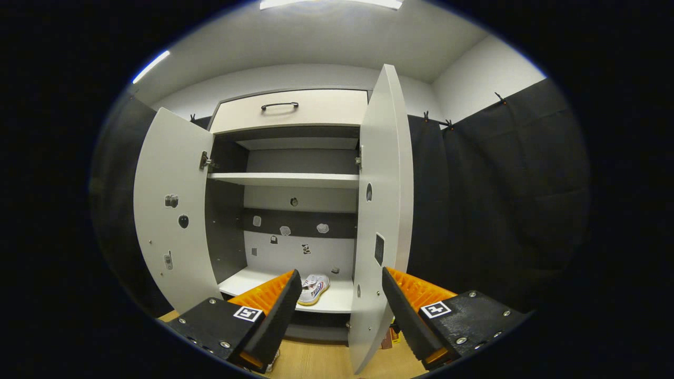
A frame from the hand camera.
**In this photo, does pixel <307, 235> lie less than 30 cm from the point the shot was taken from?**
no

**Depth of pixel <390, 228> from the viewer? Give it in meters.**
0.172 m

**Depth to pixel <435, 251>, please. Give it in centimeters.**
82.1 cm

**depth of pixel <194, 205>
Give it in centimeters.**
36.7 cm

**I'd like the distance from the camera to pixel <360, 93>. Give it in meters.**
0.438 m

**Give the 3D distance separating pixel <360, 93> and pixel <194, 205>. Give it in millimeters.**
645 mm

